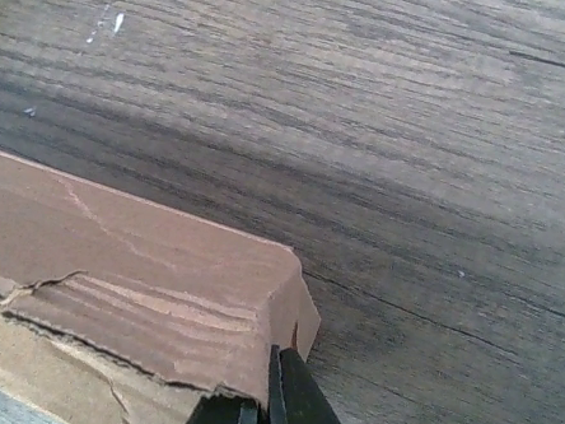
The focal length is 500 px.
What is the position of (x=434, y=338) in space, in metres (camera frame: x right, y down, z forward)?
(0.058, 0.048, 0.196)

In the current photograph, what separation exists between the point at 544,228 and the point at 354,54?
0.360ft

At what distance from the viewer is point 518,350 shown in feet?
0.629

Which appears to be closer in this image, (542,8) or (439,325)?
(439,325)

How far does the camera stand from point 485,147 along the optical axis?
0.699ft

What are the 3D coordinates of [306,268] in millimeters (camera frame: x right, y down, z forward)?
(9, 23, 207)

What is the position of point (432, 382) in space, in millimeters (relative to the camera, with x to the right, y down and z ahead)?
(56, 64, 192)

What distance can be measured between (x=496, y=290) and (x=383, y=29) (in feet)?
0.413

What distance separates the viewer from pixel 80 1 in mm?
255

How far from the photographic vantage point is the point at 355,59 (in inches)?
9.04

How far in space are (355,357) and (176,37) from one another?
17.2 centimetres

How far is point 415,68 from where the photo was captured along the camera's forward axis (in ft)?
0.739

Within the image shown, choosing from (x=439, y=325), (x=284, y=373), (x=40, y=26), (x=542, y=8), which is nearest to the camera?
(x=284, y=373)

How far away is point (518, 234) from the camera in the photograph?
20.2cm

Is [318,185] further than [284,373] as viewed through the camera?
Yes

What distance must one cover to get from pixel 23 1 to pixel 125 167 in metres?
0.121

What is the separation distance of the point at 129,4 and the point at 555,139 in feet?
0.696

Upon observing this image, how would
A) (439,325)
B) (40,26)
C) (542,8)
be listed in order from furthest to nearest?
(40,26), (542,8), (439,325)

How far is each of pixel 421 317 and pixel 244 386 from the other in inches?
5.25

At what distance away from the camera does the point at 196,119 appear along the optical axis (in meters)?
0.230

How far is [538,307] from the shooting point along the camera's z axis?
0.639 ft

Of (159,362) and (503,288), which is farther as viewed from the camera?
(503,288)

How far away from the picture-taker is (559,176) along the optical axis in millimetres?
207
